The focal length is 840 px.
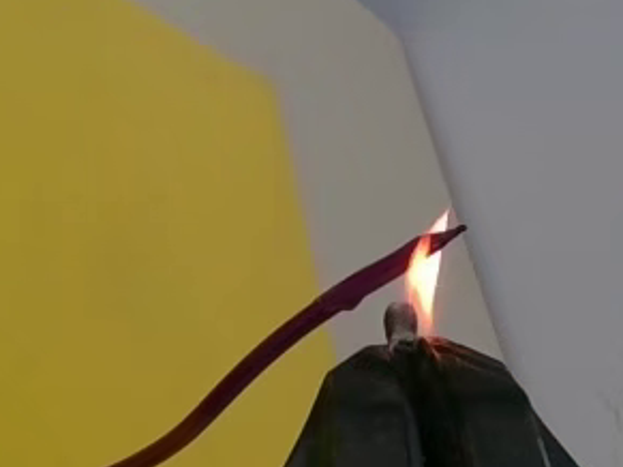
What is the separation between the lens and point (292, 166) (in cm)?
55.6

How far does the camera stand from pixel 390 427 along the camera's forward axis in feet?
0.242

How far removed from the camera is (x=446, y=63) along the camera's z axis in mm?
857

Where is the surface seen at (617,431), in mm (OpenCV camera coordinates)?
(241, 157, 647)

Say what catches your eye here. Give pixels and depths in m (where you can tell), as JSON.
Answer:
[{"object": "candle", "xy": [195, 423]}, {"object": "match", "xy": [405, 320], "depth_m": 0.104}]

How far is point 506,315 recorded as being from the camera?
2.407ft

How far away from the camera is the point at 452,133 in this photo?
0.826m

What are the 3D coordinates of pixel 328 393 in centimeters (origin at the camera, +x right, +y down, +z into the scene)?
(0.2, 1.6, 8.0)

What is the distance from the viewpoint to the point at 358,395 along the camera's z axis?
79mm

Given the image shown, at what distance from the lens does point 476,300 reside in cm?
72.7

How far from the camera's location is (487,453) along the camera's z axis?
7.0 centimetres
